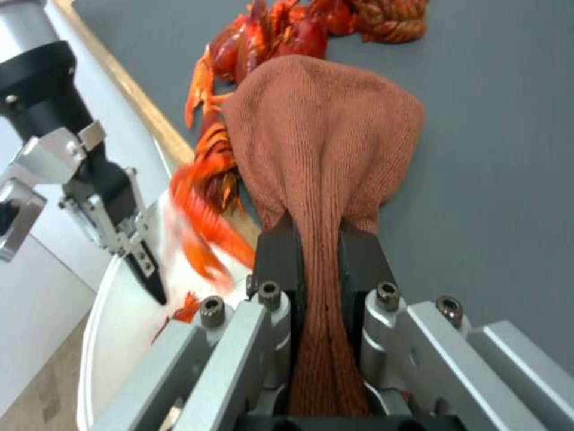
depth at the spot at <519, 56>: 19.2 cm
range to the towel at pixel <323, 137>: 13.7 cm
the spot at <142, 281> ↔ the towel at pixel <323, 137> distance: 23.1 cm
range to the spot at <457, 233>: 14.8 cm
